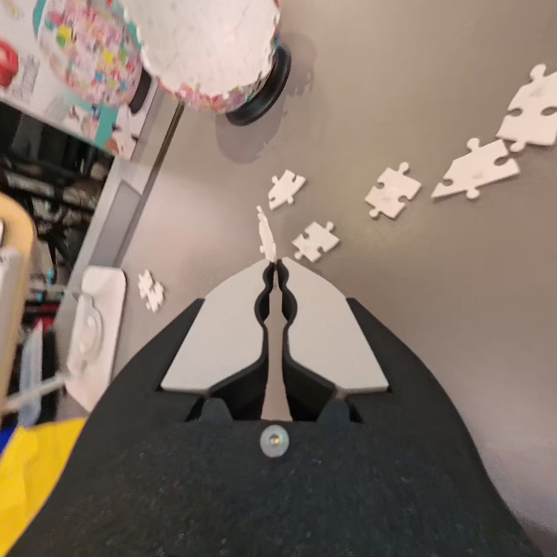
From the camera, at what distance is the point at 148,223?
0.347 m

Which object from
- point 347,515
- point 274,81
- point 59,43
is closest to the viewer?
point 347,515

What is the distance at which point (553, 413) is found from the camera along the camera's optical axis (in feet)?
0.366

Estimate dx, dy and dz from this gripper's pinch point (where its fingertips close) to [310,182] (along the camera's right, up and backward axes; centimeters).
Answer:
(2.9, 7.4, -6.0)

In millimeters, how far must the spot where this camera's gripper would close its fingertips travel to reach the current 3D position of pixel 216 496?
113

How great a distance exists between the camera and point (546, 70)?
128 mm

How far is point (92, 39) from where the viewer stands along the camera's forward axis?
0.313 m

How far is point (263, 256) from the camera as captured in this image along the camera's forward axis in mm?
221

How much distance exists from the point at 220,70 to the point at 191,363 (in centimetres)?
32.3

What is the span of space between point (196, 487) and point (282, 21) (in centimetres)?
36.9

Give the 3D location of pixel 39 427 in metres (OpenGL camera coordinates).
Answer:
(-0.239, -0.149, -0.234)

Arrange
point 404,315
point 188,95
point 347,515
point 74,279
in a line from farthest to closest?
1. point 74,279
2. point 188,95
3. point 404,315
4. point 347,515

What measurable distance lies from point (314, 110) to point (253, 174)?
7.9 centimetres

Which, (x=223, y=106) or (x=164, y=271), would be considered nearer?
(x=223, y=106)

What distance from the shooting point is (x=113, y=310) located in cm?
36.3

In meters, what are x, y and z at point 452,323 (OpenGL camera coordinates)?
(0.102, -0.026, -0.137)

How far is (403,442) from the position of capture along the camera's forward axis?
2.05 inches

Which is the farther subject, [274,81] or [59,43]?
[59,43]

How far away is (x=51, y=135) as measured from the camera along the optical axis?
1.175 meters

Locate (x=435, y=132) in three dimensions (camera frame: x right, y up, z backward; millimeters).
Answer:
(104, 96, -154)

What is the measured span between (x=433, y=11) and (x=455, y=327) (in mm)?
218

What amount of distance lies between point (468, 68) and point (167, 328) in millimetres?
229

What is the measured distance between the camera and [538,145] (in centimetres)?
12.6

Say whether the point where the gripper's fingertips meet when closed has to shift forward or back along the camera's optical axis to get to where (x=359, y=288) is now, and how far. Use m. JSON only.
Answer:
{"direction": "forward", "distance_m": 0.026}

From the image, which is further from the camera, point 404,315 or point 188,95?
point 188,95

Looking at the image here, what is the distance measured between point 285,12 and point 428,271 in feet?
0.996

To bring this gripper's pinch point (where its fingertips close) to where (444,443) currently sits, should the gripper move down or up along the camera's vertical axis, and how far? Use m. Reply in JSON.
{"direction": "down", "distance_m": 0.046}
